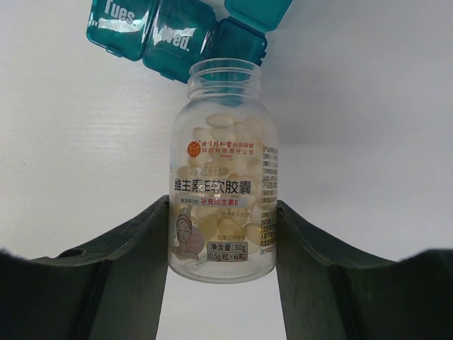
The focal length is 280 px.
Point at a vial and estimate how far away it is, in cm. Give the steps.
Pixel: (224, 152)
Edges: (221, 283), (226, 58)
Apparent span = sqrt((226 - 221)^2 + (283 - 58)^2) = 225 px
Actual span: about 9.1 cm
Distance = focal length * actual span / apparent span = 280 * 9.1 / 225 = 11.3 cm
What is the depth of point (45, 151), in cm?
19.1
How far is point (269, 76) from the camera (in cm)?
16.9
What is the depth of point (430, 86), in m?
0.173
